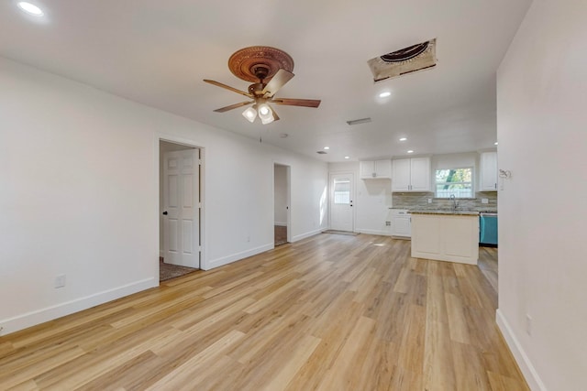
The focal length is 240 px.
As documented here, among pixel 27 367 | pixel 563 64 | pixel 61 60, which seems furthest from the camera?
pixel 61 60

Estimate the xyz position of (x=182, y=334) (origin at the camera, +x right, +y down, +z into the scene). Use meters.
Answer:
(-1.02, 1.27, 2.15)

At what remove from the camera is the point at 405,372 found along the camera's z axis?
5.54ft

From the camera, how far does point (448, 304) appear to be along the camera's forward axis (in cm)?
277

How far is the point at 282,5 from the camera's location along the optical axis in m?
1.50

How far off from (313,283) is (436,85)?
290 cm

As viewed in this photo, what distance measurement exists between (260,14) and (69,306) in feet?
11.0

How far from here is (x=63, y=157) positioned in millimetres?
2473

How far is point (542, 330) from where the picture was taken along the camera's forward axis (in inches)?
55.2

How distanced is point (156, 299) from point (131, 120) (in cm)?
228

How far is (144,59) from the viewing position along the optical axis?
211 cm

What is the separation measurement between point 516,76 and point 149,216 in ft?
13.4

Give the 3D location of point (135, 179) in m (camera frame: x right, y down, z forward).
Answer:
(-2.04, -0.21, 3.04)

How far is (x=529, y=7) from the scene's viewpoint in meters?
1.51

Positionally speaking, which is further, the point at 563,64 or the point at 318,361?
the point at 318,361

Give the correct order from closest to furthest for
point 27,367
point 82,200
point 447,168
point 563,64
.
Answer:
point 563,64
point 27,367
point 82,200
point 447,168

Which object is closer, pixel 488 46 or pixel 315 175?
pixel 488 46

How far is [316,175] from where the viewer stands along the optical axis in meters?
7.51

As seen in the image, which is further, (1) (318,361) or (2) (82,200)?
(2) (82,200)

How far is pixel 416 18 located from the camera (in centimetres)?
160

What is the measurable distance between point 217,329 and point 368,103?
3.08 metres

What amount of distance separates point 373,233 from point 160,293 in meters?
6.24

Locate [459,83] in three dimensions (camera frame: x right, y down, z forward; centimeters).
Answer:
(178, -120, 252)
